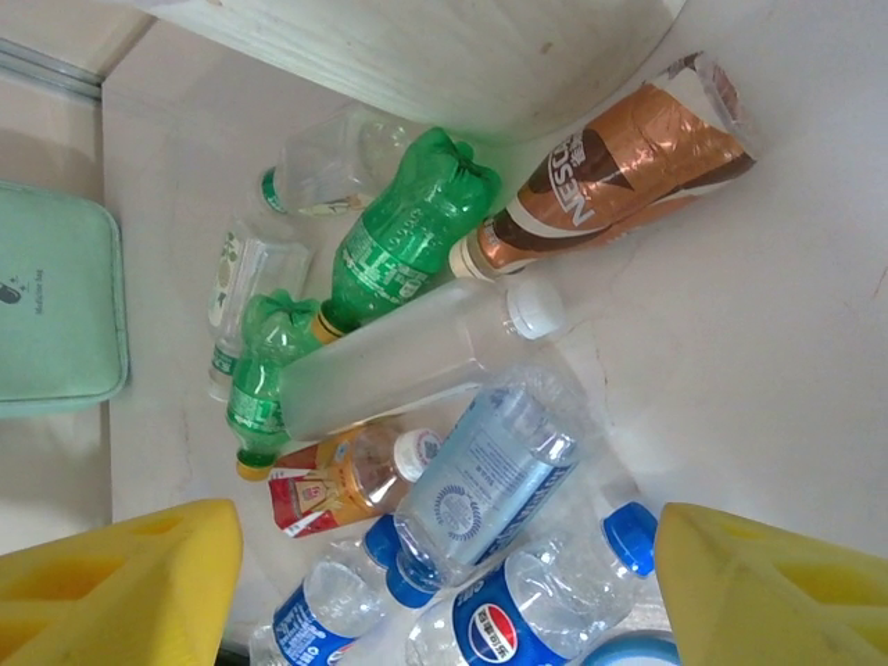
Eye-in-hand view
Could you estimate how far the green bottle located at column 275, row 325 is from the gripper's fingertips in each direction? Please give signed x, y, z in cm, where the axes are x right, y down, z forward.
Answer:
(-12.0, -3.9, 29.5)
